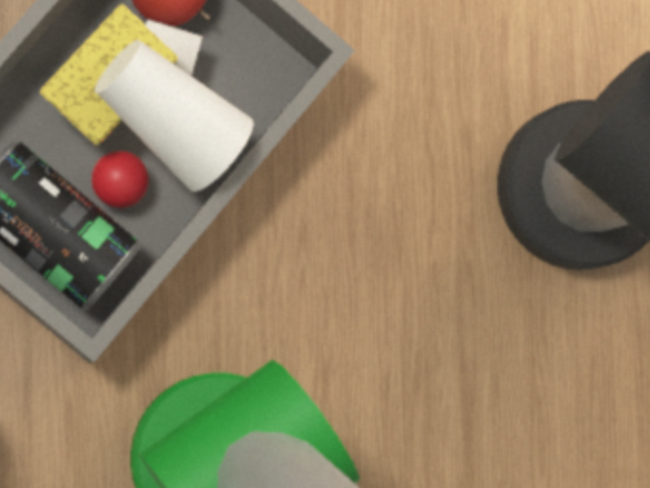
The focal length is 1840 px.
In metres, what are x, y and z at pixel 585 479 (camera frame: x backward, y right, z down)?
(-1.444, 0.205, 0.184)

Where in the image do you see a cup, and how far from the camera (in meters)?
[174,115], 1.293 meters

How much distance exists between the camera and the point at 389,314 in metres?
1.43

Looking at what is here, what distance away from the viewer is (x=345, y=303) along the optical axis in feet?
4.67

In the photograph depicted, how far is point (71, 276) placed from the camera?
132.6cm

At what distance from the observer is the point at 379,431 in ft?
4.66

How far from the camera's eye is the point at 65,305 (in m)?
1.38

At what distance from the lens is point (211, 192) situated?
1408mm

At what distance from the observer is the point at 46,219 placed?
131.9 centimetres

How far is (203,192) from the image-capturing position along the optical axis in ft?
4.62

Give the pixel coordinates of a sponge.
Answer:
(88, 69)
